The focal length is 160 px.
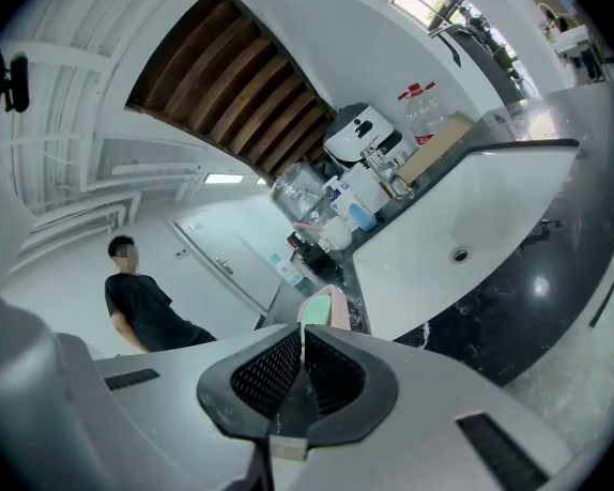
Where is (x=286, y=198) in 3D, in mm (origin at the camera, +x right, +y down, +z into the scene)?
(-188, -426, 1421)

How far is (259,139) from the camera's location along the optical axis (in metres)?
1.731

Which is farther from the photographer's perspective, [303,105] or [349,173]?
[303,105]

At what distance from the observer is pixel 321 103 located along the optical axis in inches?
64.23

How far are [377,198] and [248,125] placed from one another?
158.3 centimetres

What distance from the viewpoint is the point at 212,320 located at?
159.7 centimetres

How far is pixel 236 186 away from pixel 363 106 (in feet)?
10.550

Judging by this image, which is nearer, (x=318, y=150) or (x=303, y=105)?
(x=303, y=105)

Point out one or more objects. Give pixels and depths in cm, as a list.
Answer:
- soap [317, 309]: 24.7 cm

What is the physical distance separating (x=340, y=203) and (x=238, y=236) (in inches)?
102.65

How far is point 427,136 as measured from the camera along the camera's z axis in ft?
2.169

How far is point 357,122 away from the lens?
3.470 feet

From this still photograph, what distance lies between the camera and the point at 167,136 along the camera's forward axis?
113.4 centimetres

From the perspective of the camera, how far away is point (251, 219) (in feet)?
10.728

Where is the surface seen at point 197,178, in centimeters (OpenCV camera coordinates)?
(-166.0, -102.3, 206.3)

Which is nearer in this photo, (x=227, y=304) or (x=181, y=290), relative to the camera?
(x=181, y=290)

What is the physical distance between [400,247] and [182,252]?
229.8 centimetres

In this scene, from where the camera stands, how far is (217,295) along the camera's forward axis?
1828mm
